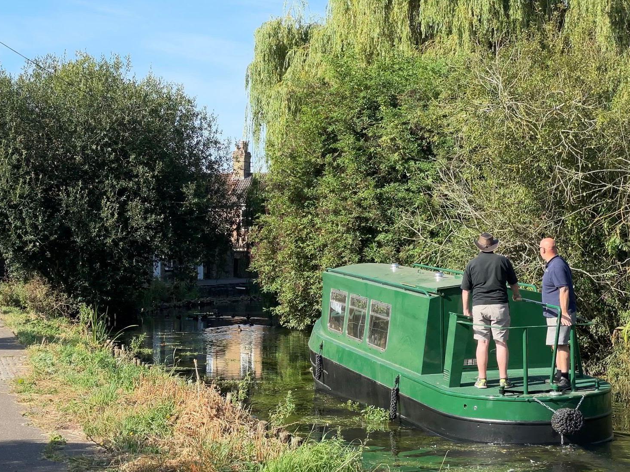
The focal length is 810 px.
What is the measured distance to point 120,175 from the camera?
2276cm

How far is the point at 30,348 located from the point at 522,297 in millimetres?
7824

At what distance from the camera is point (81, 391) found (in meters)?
9.46

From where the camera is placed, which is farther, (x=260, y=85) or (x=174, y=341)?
(x=260, y=85)

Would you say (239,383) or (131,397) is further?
(239,383)

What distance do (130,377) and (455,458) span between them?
407 centimetres

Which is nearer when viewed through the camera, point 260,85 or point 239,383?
point 239,383

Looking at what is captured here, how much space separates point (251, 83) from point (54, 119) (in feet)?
21.5

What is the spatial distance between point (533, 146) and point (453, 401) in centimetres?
572

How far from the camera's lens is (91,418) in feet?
26.6

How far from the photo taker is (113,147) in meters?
22.7

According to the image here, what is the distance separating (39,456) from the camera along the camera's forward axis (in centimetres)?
681

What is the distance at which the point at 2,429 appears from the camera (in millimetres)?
7783

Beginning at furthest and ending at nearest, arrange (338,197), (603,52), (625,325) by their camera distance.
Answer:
(338,197) → (603,52) → (625,325)

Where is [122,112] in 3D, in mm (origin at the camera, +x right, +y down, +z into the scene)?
(-5439, -3476, 22902)

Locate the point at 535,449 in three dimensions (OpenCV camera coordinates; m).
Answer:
(2.58, 2.50, 9.43)

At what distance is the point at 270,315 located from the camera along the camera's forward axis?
96.5 feet

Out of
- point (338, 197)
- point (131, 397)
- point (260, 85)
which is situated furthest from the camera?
point (260, 85)

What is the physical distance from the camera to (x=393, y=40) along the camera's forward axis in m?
21.4

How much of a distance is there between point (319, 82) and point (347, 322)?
9788 millimetres

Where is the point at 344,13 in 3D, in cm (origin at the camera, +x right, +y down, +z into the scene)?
(83, -625, 2269)

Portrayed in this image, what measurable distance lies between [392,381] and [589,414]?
9.50ft

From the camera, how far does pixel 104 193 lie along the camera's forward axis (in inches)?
890
